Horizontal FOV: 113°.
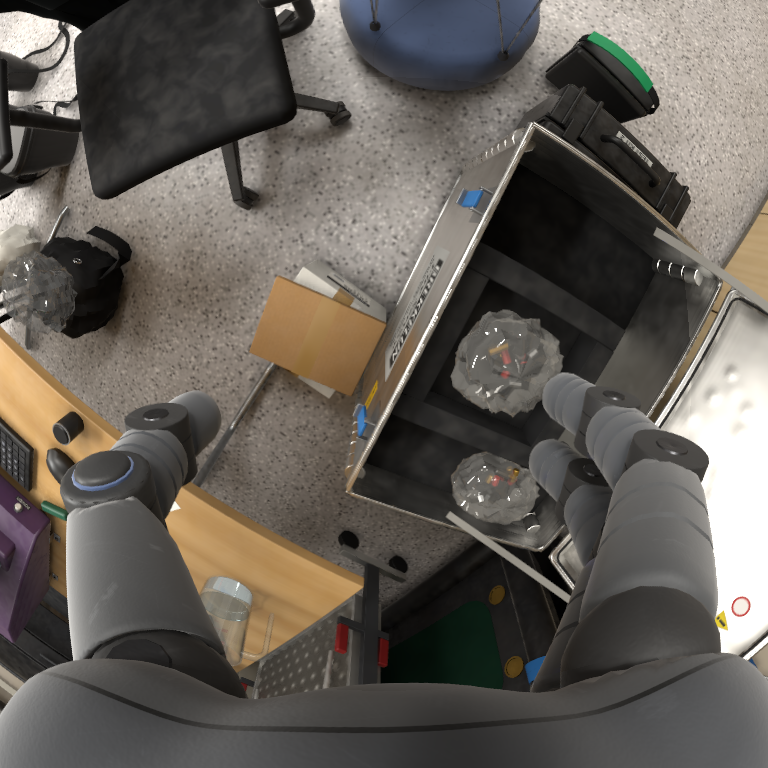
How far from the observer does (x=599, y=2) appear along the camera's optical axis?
703mm

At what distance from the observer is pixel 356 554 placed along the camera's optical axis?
1445mm

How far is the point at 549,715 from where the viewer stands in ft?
0.080

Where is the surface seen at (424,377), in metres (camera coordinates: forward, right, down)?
(0.717, 0.075, -0.012)

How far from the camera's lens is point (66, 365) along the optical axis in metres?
1.243

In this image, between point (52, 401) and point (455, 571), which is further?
point (455, 571)

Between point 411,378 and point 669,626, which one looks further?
point 411,378

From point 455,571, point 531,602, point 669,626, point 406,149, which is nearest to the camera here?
point 669,626

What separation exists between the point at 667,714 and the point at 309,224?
46.55 inches

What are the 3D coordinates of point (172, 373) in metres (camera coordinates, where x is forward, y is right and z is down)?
(1.257, -0.756, -0.038)

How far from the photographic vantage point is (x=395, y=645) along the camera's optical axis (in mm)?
1555

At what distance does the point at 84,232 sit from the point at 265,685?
2049 millimetres

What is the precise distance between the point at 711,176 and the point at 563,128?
0.837m

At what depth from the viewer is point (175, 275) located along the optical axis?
1.117 meters

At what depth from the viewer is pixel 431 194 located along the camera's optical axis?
3.371 feet

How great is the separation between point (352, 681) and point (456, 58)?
1769 millimetres

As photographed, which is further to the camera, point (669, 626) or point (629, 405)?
point (629, 405)

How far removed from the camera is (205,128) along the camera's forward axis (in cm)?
53.6

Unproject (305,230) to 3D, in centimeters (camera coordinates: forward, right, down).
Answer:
(107.1, -23.0, -45.1)

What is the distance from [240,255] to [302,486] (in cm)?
87.1

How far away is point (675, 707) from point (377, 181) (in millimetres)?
1166

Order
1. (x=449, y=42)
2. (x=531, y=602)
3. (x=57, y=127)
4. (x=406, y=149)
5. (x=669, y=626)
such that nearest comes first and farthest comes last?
(x=669, y=626), (x=57, y=127), (x=449, y=42), (x=406, y=149), (x=531, y=602)

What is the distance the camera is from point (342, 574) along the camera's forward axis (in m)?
0.627
